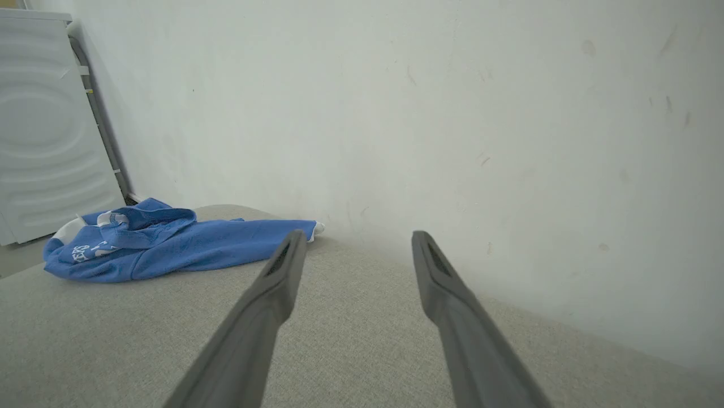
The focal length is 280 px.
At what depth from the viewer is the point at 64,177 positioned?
1.037 metres

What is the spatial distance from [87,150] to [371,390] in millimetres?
1441

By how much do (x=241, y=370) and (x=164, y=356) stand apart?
8.60 inches

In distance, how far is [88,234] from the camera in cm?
33.6

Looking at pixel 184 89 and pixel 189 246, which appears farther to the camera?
pixel 184 89

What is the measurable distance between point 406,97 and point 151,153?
1.134 m

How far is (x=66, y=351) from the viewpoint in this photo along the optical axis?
222 millimetres

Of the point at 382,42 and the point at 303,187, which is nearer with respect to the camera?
the point at 382,42

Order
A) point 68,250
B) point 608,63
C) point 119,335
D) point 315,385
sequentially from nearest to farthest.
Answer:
point 315,385
point 119,335
point 608,63
point 68,250

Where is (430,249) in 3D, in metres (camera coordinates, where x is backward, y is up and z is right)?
(-0.096, -0.016, 0.024)

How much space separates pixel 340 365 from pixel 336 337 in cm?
2.8

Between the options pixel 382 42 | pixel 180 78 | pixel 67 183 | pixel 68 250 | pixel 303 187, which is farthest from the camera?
pixel 67 183

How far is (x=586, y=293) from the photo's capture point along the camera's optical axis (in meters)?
0.346

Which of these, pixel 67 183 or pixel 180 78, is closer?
pixel 180 78

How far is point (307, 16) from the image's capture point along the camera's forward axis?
1.484ft

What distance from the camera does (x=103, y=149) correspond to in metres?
1.121

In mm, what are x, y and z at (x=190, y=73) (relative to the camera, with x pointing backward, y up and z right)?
(-725, 342, -445)

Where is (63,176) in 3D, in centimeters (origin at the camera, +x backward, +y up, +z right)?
(-103.4, 10.4, -114.8)

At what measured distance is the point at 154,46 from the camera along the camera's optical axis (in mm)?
792

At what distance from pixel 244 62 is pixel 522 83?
1.734 ft

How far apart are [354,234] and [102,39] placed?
1.157 m

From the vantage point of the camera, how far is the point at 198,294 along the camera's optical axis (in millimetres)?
286

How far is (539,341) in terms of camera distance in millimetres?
250
